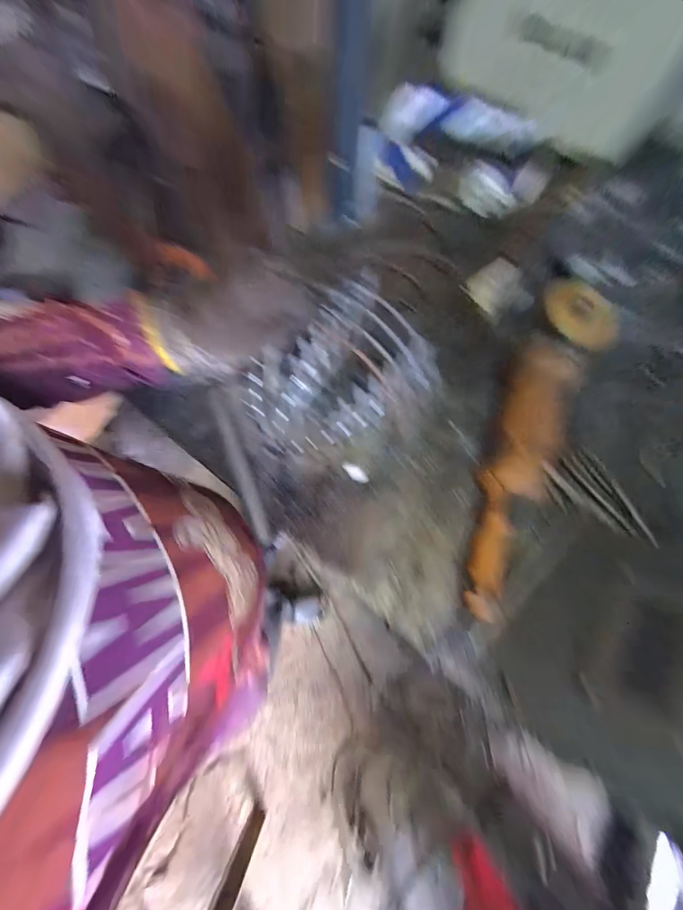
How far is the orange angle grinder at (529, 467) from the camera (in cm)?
37.4
